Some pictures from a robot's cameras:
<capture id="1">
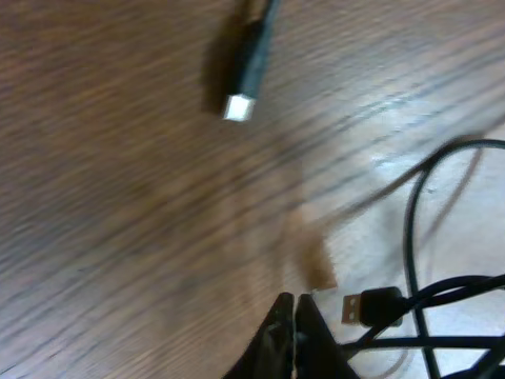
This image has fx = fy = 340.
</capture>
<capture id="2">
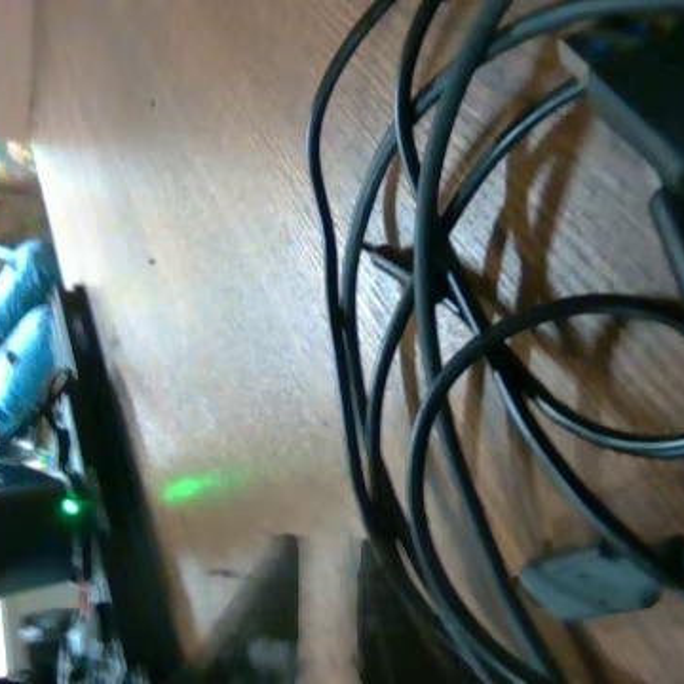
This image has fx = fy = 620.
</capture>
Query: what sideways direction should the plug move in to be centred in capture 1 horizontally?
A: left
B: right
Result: A
